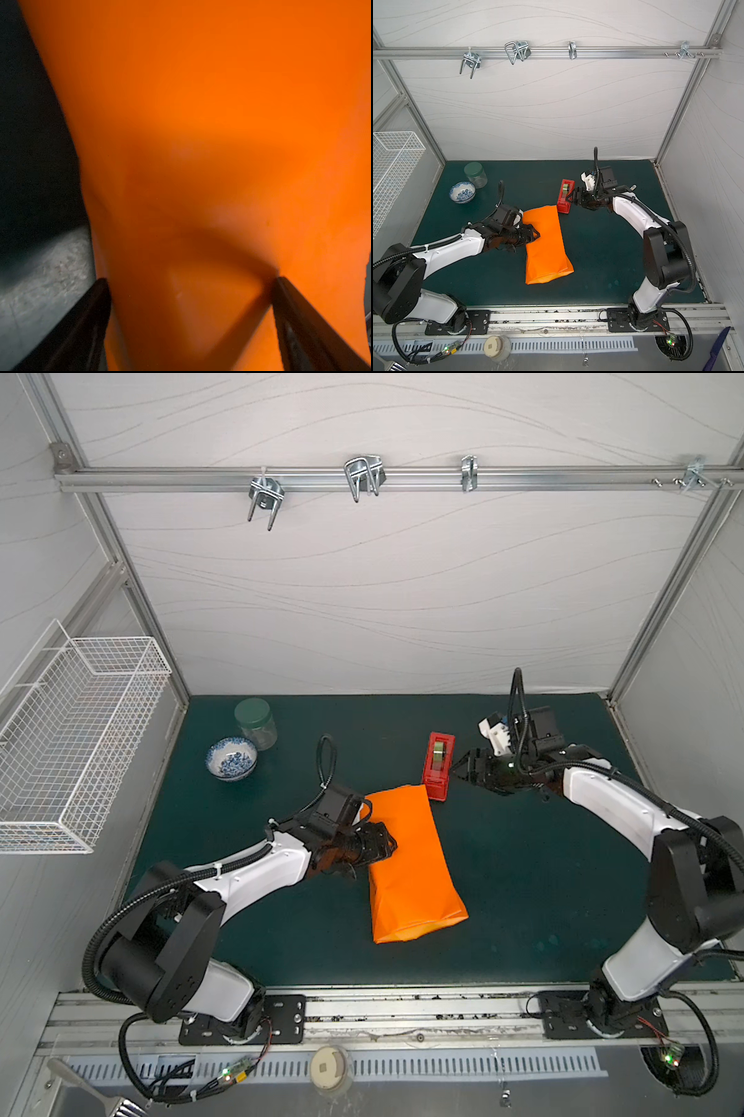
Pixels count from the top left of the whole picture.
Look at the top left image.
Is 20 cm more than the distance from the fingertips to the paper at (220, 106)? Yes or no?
yes

